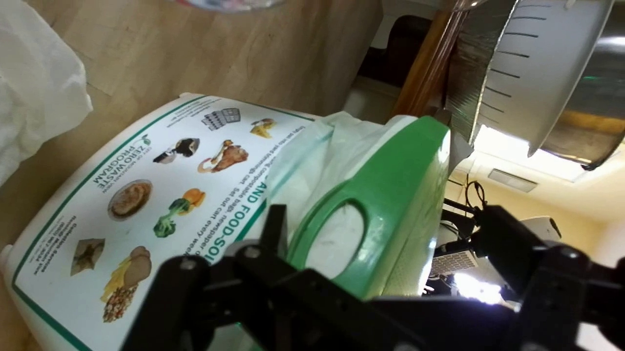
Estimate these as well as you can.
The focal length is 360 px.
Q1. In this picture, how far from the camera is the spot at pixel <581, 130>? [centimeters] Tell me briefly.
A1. The camera is 50.5 cm from the spot at pixel <581, 130>.

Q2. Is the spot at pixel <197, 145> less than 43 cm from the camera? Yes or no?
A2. yes

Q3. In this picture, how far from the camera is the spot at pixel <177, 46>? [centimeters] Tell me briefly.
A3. Roughly 28.4 cm.

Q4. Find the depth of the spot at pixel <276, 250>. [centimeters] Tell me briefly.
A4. Roughly 12.6 cm.

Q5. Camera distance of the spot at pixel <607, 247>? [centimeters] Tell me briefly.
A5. Its depth is about 297.9 cm.

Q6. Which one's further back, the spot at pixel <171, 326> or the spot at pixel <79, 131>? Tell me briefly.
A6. The spot at pixel <79, 131> sits farther back.

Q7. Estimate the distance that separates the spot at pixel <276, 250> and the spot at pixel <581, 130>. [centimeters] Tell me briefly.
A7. My estimate is 54.9 cm.

